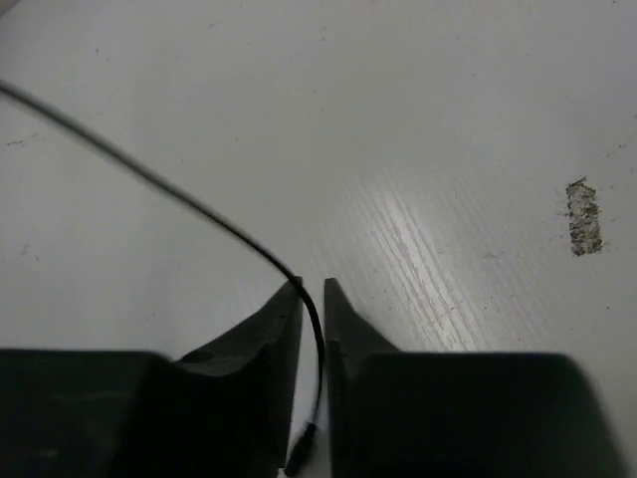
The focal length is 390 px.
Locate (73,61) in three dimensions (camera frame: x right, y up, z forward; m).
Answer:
(-0.235, 0.162, 0.357)

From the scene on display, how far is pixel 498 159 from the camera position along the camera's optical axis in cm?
16.6

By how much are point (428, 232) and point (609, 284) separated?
0.066m

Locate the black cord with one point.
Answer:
(199, 209)

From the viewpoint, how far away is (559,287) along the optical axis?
0.456 feet

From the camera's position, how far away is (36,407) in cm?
3.1

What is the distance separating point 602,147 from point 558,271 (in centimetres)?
5.4

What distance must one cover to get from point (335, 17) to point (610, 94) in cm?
15.8

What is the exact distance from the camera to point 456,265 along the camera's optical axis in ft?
0.512

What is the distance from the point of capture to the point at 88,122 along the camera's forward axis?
0.306 m

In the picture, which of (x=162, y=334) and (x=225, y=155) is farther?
(x=225, y=155)

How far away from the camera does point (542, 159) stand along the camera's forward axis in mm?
159

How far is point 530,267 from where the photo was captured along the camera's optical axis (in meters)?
0.145

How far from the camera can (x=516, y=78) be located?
17.7 centimetres

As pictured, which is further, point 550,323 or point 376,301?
point 376,301

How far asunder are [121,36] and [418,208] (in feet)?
1.054

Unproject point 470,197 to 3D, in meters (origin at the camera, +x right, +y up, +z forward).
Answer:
(0.060, 0.016, 0.164)

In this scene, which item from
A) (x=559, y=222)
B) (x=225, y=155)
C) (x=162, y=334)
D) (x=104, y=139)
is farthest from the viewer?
(x=104, y=139)
